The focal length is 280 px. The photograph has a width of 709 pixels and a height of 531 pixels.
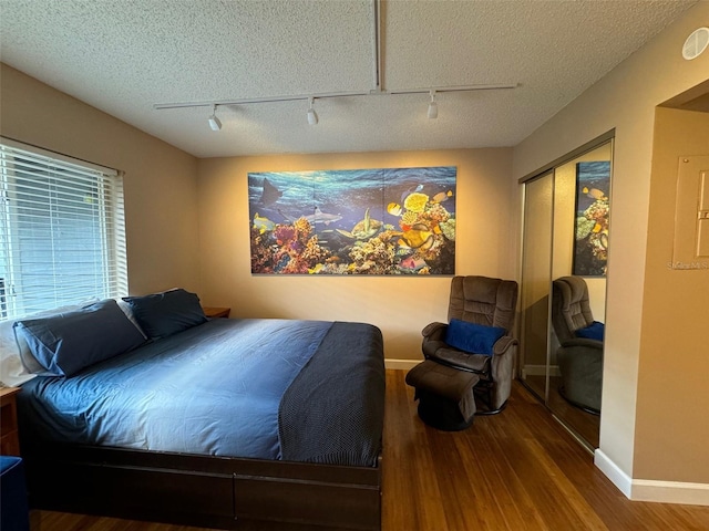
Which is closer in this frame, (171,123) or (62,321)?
(62,321)

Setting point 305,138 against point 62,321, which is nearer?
point 62,321

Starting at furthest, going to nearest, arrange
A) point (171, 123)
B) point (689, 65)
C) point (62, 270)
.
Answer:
point (171, 123), point (62, 270), point (689, 65)

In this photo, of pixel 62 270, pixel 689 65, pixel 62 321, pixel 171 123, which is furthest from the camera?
pixel 171 123

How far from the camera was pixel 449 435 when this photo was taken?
220 centimetres

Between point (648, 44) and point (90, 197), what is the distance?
12.8 feet

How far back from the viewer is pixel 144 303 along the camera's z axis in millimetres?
2352

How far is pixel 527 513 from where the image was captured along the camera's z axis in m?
1.53

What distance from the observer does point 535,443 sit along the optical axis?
2.09m

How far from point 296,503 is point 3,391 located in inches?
63.5

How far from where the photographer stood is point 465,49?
161cm

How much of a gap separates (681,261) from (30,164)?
405 cm

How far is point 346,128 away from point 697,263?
8.51ft

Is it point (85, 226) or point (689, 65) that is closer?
point (689, 65)

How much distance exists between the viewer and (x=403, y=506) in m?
1.58

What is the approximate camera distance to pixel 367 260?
333 cm

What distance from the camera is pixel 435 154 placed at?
10.5 ft

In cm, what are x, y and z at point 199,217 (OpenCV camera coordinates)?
(-195, -61, 355)

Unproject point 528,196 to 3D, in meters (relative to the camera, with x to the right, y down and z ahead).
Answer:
(1.81, -0.72, 2.92)

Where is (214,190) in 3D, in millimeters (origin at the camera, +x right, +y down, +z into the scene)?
(-1746, -931, 3506)

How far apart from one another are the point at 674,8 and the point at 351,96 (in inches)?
67.8

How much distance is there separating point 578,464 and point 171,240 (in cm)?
404

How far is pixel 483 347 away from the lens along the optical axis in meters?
2.54
